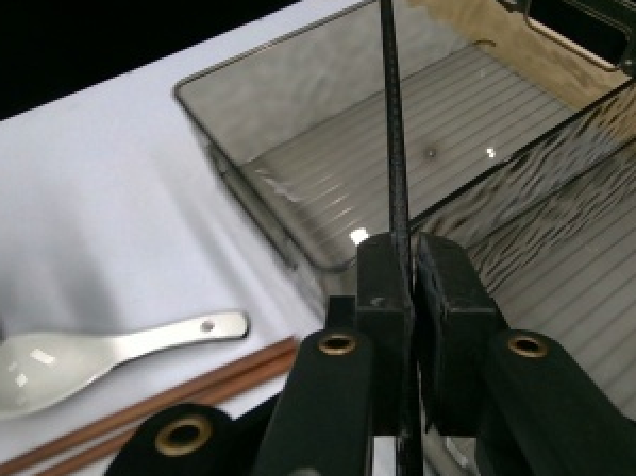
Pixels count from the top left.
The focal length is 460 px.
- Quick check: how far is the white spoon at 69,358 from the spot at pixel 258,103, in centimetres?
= 18.2
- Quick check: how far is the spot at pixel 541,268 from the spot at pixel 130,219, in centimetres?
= 25.7
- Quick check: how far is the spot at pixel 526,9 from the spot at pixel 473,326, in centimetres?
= 34.5
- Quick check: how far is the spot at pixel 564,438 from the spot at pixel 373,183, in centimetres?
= 25.8
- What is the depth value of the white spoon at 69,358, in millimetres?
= 250
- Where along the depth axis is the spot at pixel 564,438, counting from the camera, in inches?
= 1.9
